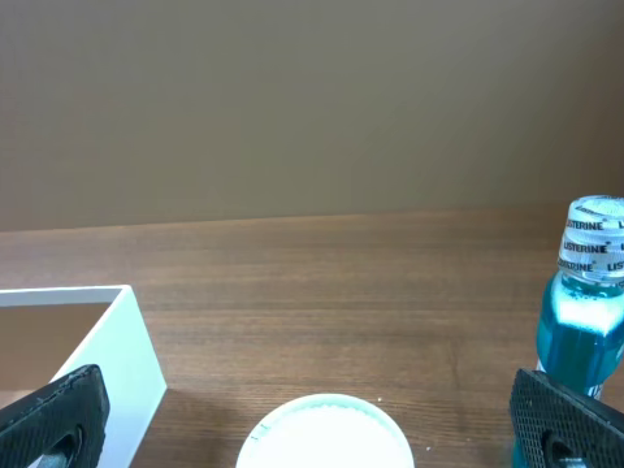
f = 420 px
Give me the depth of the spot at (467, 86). About 0.529 metres.
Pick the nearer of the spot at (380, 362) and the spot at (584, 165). The spot at (380, 362).
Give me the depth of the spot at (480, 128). About 0.552 metres.
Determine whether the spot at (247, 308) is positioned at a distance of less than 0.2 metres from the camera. No.
